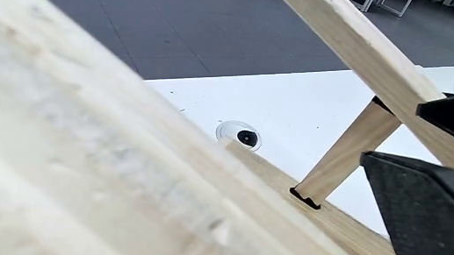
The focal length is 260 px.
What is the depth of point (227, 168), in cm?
8.0
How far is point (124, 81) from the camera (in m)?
0.078
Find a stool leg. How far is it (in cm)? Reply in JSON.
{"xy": [375, 123], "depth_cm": 20.5}
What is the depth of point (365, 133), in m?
0.213
